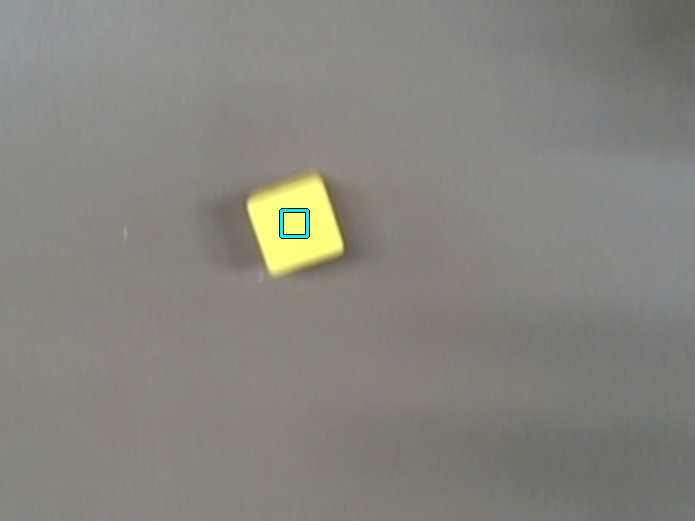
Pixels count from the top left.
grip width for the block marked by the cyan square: 2.0 inches
